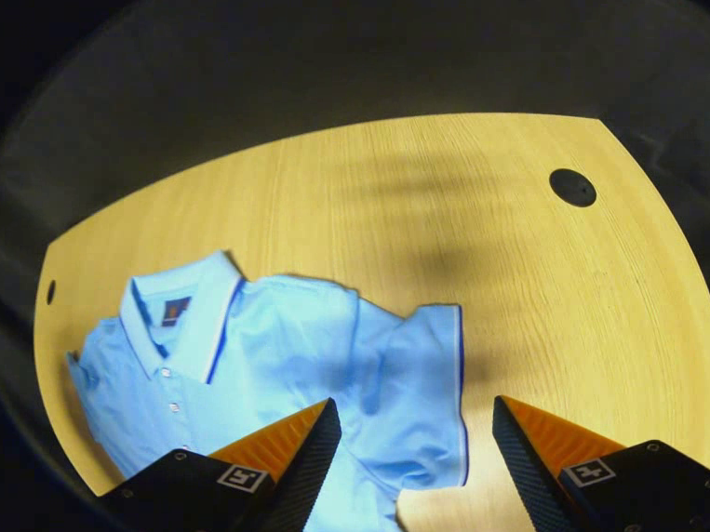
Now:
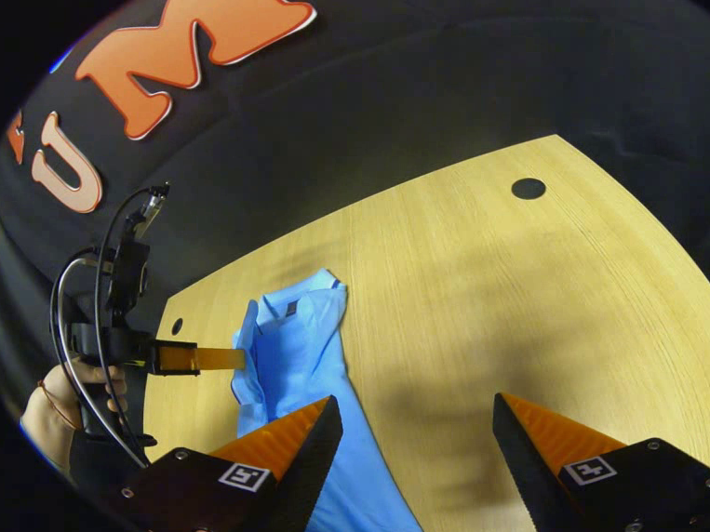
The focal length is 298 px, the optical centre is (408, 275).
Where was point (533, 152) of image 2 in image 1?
[575, 135]
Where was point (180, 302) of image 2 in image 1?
[60, 259]
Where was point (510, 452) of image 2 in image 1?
on the gripper
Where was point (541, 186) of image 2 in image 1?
[589, 189]
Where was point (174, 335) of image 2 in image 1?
[50, 304]
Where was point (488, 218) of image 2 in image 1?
[514, 216]
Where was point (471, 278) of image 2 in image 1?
[487, 331]
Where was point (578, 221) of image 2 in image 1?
[634, 262]
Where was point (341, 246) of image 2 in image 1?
[255, 210]
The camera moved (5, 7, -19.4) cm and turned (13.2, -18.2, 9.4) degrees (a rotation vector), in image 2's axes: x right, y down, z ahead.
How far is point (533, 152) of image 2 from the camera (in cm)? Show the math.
Same point in image 1: (575, 135)
Lens distortion: too large to triangulate
Depth ≈ 46.7 cm
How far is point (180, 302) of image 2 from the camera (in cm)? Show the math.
Same point in image 1: (60, 259)
Lens distortion: too large to triangulate
Depth ≈ 65.2 cm
